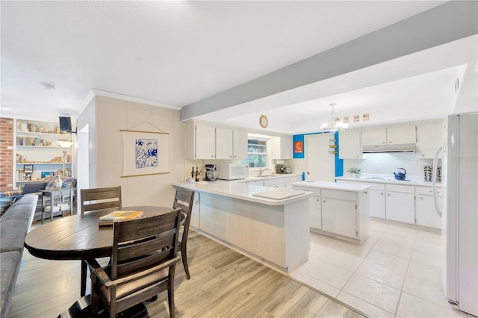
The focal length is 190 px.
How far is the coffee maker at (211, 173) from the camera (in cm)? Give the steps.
Opposite edges: (210, 164), (210, 181)
True span: about 38.1 cm
Span in pixels = 181 - 164 = 17 px
Distance = focal length * true span / span in pixels = 190 * 38.1 / 17 = 425.8 cm
